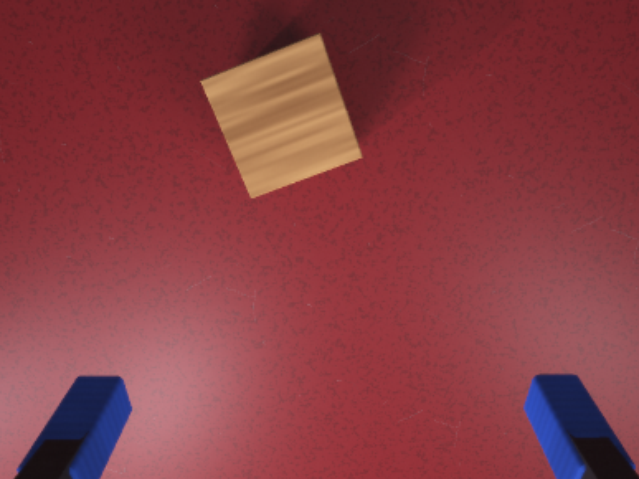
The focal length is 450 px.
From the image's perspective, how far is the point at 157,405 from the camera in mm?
287

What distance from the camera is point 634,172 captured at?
0.239m

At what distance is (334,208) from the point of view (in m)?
0.248

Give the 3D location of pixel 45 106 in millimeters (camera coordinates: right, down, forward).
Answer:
(-140, -68, 236)

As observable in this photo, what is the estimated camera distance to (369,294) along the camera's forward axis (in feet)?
0.861

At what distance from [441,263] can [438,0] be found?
136mm

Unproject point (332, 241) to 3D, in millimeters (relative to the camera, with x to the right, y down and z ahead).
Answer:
(8, 1, 254)

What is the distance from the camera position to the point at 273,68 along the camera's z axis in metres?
0.179

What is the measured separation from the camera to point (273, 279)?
0.856 feet

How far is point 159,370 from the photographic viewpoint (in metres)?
0.280

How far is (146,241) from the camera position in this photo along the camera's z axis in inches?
10.07

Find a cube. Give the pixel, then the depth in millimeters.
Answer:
(283, 116), 185 millimeters
